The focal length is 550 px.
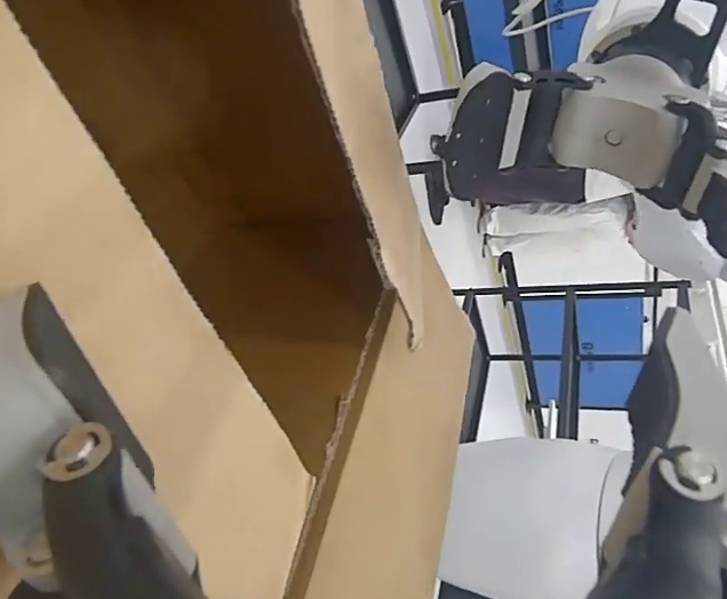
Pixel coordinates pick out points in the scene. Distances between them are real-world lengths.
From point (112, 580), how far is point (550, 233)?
3.553 metres

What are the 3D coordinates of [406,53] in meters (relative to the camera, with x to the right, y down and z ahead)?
(0.106, -0.611, 1.341)

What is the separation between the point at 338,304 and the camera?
306 millimetres

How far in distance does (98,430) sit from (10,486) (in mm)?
14

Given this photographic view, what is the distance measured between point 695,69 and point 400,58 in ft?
3.779

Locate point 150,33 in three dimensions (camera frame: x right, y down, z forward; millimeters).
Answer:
(-112, -140, 289)

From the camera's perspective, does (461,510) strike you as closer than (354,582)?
No

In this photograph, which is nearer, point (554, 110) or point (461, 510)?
point (554, 110)

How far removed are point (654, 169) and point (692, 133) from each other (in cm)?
2.6

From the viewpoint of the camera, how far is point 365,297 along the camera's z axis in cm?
30.5

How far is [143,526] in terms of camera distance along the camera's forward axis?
2.98 inches

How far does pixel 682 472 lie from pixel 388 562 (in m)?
0.199

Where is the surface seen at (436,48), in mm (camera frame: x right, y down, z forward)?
(393, -1361, 2920)

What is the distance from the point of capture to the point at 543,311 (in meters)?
3.747

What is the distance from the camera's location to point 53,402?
3.25 inches

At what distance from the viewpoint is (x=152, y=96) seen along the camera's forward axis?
0.312m

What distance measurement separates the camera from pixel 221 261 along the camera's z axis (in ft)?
1.158

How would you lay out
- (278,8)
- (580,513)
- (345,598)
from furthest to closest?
(580,513), (278,8), (345,598)

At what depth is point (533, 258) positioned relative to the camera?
3546 mm

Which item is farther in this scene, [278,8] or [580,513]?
[580,513]

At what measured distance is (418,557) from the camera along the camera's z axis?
0.913 ft

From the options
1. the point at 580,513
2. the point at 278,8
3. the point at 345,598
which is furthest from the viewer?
the point at 580,513

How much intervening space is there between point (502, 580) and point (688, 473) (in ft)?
1.678
